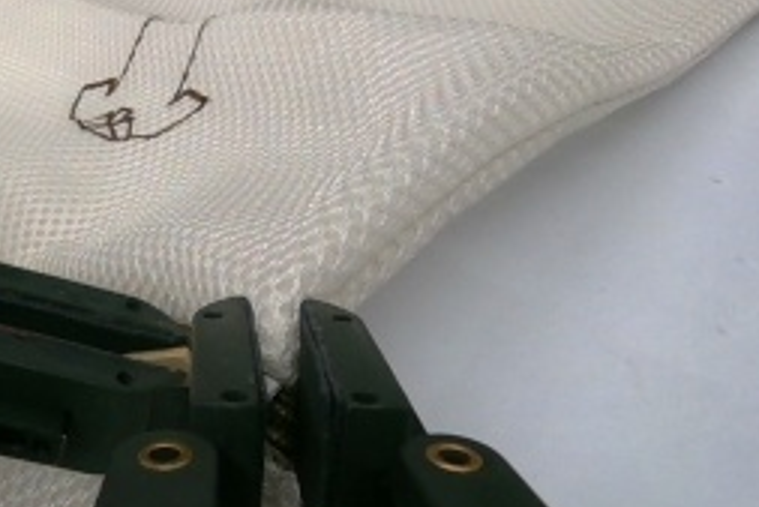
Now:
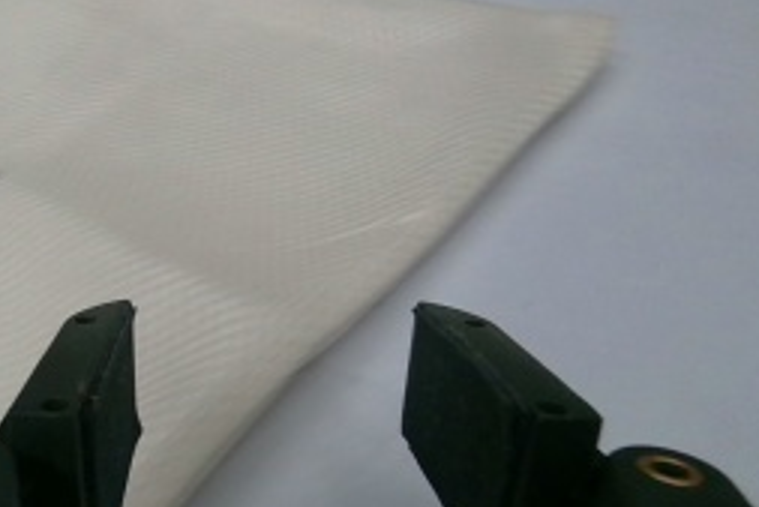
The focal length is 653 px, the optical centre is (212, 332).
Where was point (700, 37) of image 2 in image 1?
out of view
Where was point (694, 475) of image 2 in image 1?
on the gripper
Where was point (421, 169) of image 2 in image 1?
out of view
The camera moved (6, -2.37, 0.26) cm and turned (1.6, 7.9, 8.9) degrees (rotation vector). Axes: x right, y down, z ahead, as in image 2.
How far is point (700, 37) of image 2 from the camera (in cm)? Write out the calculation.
Match in image 1: out of view, so can't triangulate
Depth ≈ 24.1 cm
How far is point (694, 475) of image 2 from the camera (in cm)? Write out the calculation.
Match in image 1: it moves with the camera, so can't triangulate
Depth ≈ 6.8 cm
